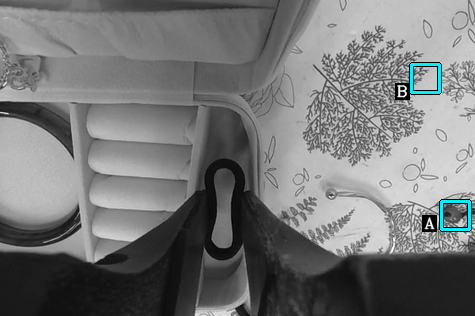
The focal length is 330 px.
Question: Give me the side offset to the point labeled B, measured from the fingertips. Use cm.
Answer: 9.3 cm to the right

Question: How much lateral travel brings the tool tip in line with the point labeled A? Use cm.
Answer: 11.9 cm to the right

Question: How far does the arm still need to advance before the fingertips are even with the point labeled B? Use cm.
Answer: approximately 4.4 cm

